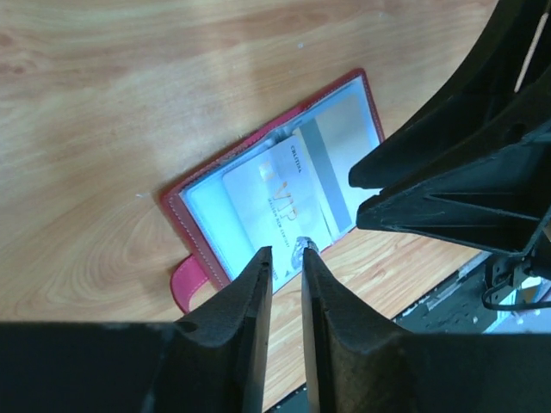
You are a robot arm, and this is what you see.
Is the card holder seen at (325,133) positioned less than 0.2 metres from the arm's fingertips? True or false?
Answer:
True.
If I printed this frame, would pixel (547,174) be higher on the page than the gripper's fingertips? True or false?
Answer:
True.
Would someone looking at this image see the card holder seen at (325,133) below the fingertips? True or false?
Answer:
False.
